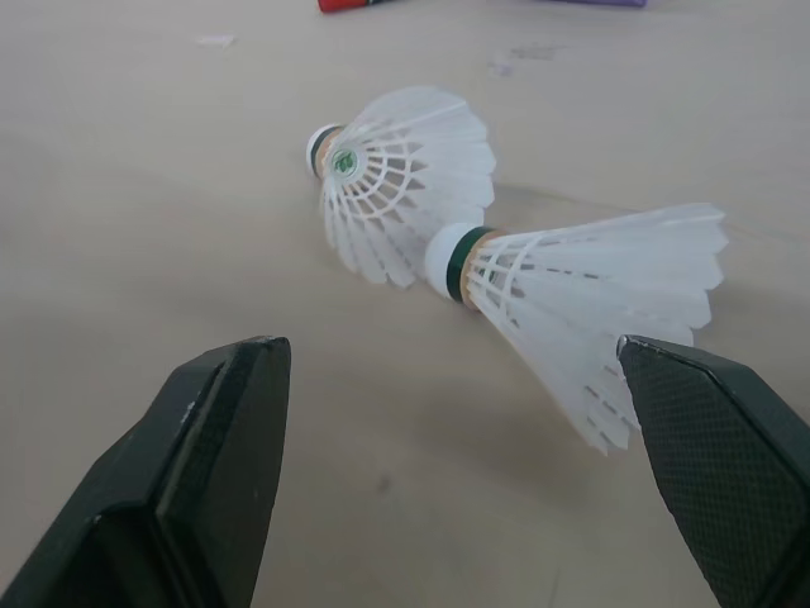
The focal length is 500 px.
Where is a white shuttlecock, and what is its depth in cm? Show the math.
Location: (563, 291)
Edge pixels: (574, 227), (592, 445)
Size in pixels = √((592 − 574)² + (445 − 227)²) = 219 px
Physical size ≈ 5.4 cm
Depth = focal length × physical size ÷ size in pixels = 500 × 5.4 ÷ 219 = 12.3 cm
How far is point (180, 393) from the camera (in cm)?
6.8
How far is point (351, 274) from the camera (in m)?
0.167
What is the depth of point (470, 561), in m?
0.100
